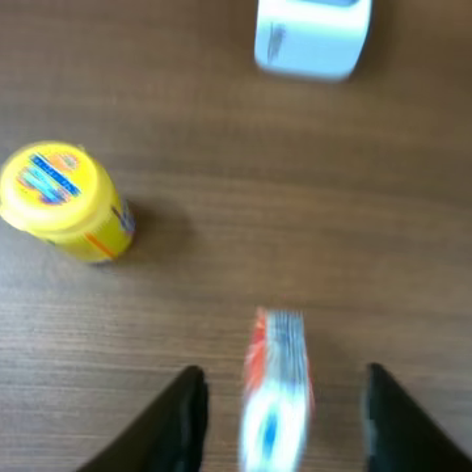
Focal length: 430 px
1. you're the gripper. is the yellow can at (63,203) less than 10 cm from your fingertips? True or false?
false
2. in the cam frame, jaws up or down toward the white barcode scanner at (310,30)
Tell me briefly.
The answer is up.
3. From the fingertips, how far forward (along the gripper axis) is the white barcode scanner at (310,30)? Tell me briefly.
That'd be 30.0 cm.
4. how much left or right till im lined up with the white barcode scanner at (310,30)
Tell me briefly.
Around 1.9 cm right.
